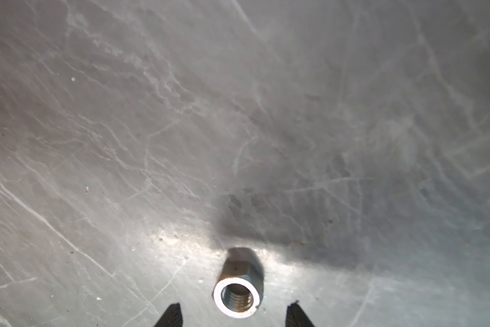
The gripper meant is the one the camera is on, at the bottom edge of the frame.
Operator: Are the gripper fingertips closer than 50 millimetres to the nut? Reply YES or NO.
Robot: YES.
